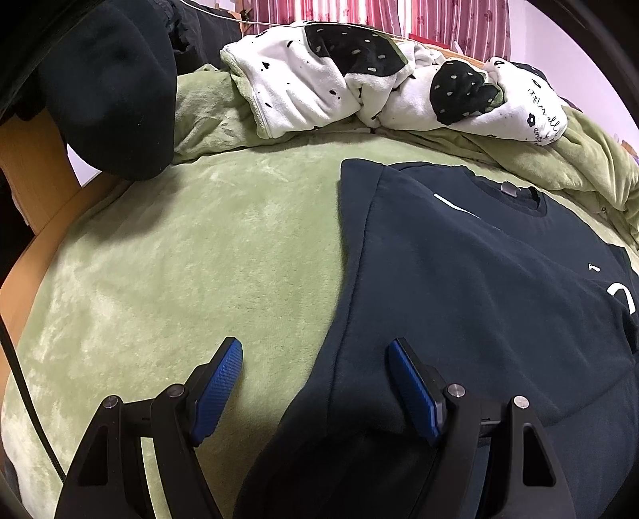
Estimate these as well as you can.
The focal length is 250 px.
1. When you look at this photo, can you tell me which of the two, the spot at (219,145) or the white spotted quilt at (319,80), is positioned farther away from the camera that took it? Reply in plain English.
Out of the spot at (219,145) and the white spotted quilt at (319,80), the one further from the camera is the spot at (219,145).
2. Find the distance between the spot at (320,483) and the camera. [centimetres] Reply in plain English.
From the viewpoint of this photo, the spot at (320,483) is 8.4cm away.
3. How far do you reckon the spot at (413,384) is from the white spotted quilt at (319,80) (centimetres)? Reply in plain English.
In the real scene, the spot at (413,384) and the white spotted quilt at (319,80) are separated by 38.9cm, point to point.
